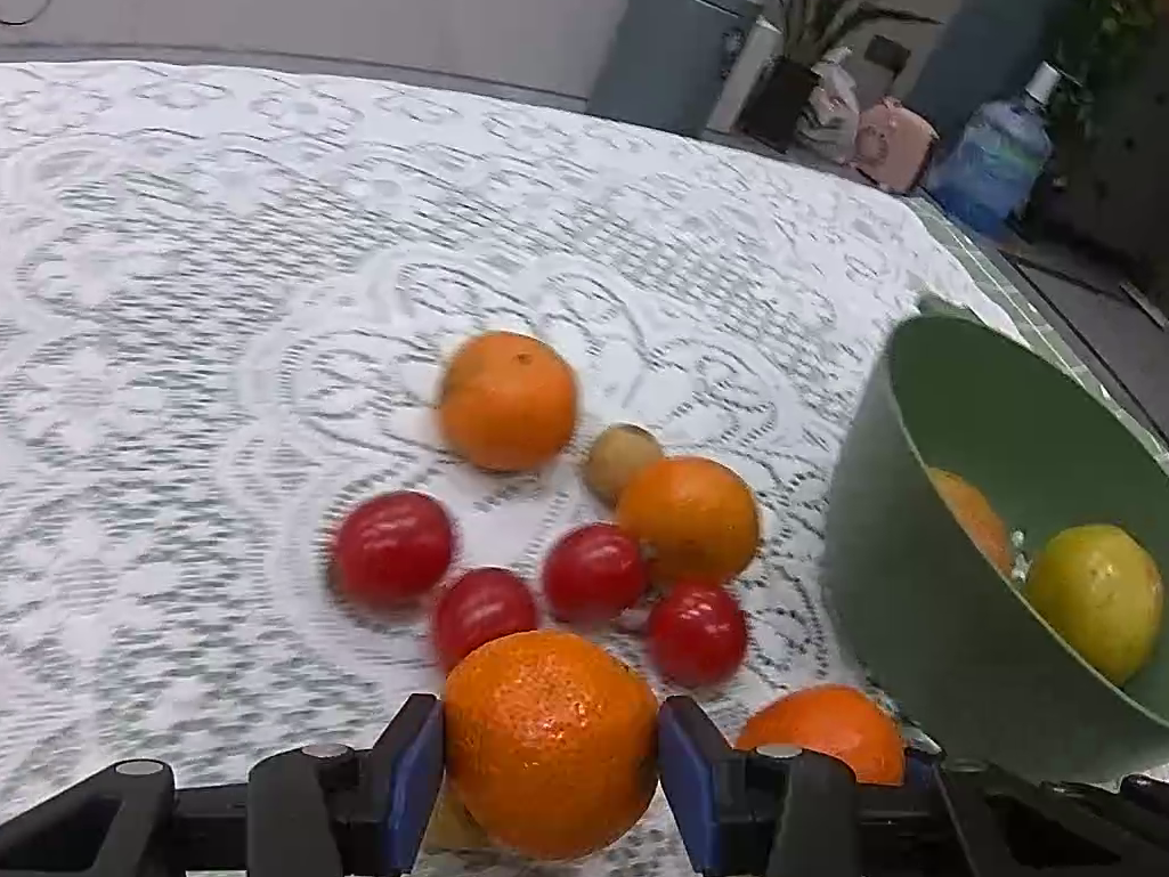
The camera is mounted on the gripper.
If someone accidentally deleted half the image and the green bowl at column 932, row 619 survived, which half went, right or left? left
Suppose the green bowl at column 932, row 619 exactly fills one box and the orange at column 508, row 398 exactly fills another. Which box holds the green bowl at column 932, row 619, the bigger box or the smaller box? the bigger box
